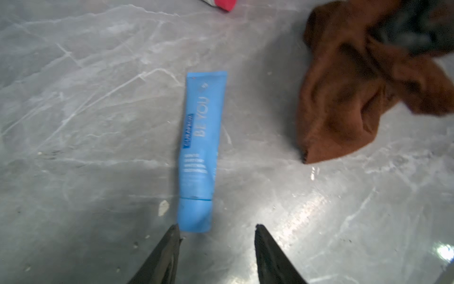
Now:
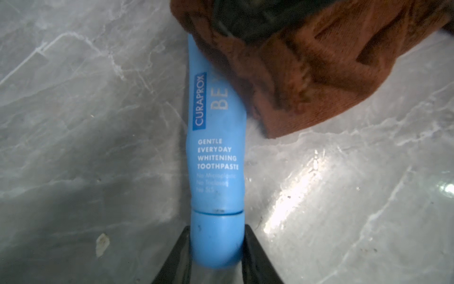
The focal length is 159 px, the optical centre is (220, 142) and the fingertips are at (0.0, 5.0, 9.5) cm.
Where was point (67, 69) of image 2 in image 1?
[156, 90]
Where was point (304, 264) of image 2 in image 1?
[301, 243]
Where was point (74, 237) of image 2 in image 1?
[145, 199]
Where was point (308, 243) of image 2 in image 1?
[305, 229]
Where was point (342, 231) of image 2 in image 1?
[328, 224]
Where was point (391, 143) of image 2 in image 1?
[363, 170]
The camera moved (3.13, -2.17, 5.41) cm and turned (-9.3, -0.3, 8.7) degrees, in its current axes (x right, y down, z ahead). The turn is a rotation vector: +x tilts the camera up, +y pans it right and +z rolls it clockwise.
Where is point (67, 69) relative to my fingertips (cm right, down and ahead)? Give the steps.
Match in image 1: (156, 90)
Lens distortion: small
With the camera's turn undone = (156, 90) rotated by (9.3, 0.3, -8.7) degrees = (143, 71)
Disparity in x = 143 - 67 = 76 px
Pixels from centre = 143 - 220 = -77 px
Depth = (focal length * move right - pixels from centre * move ahead) / disparity = (159 * 3.13 - (-77) * 5.41) / 76 = (497.67 - (-416.57)) / 76 = 914.24 / 76 = 12.0 cm
Right of the camera ~ -11.6 cm
Down from the camera ~ -5.2 cm
From the fingertips = (right, down, depth) - fingertips = (-11.6, -5.2, 12.0) - (0.0, 5.0, 9.5) = (-11.6, -10.2, 2.5) cm
Would closing now pinch that exact spot? no
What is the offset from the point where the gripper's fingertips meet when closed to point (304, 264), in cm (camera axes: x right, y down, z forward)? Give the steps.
Match in image 1: (301, 243)
Lens distortion: small
With the camera's turn undone = (301, 243) rotated by (9.3, 0.3, -8.7) degrees = (307, 198)
Disparity in y = 198 - 264 = -66 px
Pixels from centre = 198 - 142 = 56 px
Depth = (focal length * move down - pixels from centre * move ahead) / disparity = (159 * (-2.17) - 56 * 5.41) / (-66) = (-345.03 - 302.96) / (-66) = -647.99 / (-66) = 9.8 cm
Right of the camera ~ 5.2 cm
Down from the camera ~ 7.1 cm
From the fingertips = (right, down, depth) - fingertips = (5.2, 7.1, 9.8) - (0.0, 5.0, 9.5) = (5.2, 2.1, 0.3) cm
Would closing now pinch that exact spot? no
